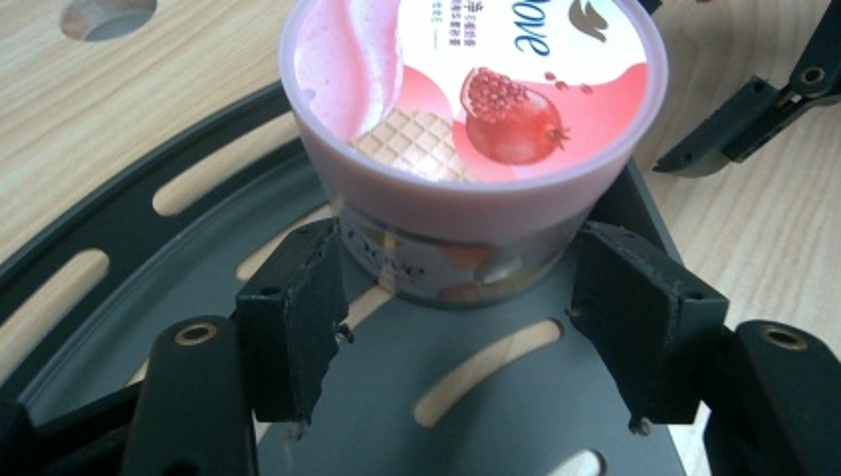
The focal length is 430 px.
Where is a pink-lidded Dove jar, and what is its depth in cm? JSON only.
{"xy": [477, 104], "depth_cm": 9.8}
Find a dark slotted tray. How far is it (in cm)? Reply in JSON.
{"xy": [544, 411], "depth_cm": 13.3}
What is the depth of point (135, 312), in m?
0.146
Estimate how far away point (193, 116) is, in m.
0.194
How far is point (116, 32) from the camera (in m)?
0.229
